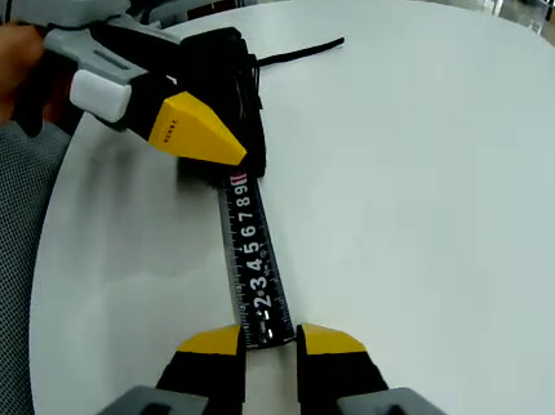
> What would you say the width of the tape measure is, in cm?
2.4 centimetres or so.
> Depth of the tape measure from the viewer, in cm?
Its depth is about 11.0 centimetres.
